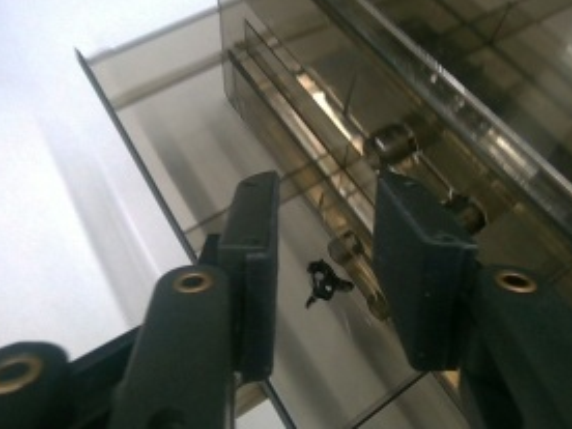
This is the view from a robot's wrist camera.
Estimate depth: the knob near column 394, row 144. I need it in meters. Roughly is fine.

0.12

